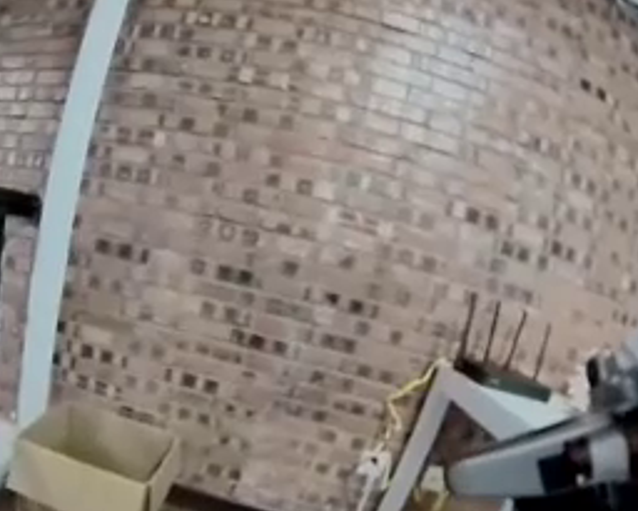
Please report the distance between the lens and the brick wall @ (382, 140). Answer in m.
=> Estimated at 1.203 m.
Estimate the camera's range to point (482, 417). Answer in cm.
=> Its depth is about 90.7 cm.
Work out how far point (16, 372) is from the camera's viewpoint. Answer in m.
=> I'd estimate 1.031 m.
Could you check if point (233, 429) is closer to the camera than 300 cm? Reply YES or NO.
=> YES
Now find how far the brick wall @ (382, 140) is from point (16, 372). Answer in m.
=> ~1.506 m
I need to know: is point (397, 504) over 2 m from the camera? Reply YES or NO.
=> NO
